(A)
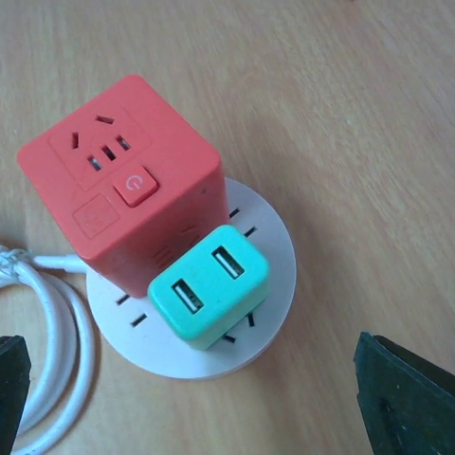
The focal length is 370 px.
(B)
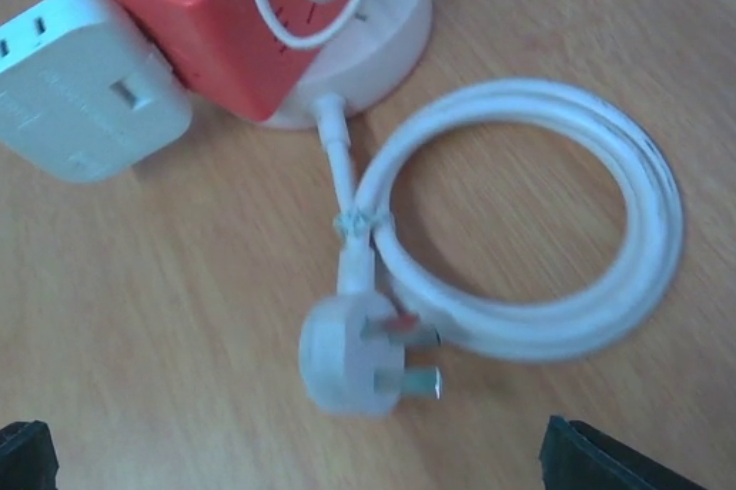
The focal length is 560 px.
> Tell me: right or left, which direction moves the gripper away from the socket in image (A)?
Right
